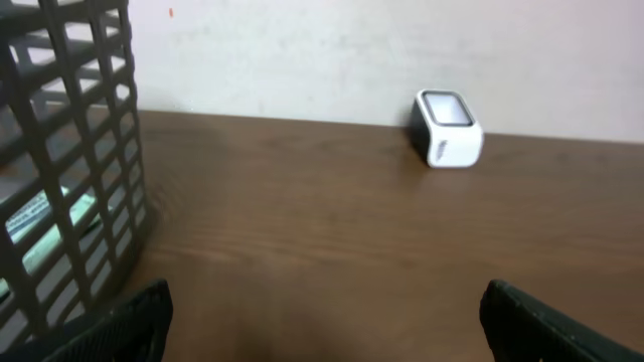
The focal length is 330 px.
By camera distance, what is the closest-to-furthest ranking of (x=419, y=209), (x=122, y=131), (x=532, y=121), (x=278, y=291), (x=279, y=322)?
(x=122, y=131)
(x=279, y=322)
(x=278, y=291)
(x=419, y=209)
(x=532, y=121)

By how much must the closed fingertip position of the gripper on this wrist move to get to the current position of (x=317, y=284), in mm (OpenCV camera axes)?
(-5, 65, 218)

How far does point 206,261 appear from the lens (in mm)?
323

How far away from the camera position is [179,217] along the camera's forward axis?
0.37 m

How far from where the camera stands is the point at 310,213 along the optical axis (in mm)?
398

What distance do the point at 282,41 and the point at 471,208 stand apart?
39.8cm

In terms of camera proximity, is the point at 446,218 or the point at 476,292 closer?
the point at 476,292

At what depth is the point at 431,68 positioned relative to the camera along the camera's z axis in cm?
59.7

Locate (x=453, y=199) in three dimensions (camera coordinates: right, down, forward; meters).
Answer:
(0.178, 0.025, 0.451)

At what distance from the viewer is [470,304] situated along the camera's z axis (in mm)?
310

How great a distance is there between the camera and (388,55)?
57.7 centimetres

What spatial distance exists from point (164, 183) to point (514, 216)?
46.2cm

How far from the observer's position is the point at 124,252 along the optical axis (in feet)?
0.92

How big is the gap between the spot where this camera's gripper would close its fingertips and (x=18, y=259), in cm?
14.9

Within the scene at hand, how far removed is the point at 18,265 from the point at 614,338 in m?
0.44

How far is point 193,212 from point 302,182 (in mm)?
145

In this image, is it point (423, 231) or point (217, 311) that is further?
point (423, 231)

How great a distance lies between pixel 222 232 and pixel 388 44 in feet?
1.39

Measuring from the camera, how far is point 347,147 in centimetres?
54.6

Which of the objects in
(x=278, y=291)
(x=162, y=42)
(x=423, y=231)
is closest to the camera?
(x=278, y=291)

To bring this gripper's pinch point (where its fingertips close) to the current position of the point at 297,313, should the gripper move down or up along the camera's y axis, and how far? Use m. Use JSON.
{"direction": "down", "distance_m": 0.082}

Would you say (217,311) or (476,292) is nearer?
(217,311)

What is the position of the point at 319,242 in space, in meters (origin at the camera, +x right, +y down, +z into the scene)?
(-0.005, 0.067, 0.360)

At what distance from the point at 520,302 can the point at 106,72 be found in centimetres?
25.3

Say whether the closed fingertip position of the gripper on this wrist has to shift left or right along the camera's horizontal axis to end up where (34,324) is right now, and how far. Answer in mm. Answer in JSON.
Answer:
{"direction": "left", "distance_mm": 146}

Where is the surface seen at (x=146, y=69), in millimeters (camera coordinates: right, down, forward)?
(-306, -192, 558)

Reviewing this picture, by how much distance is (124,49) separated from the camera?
0.771 ft
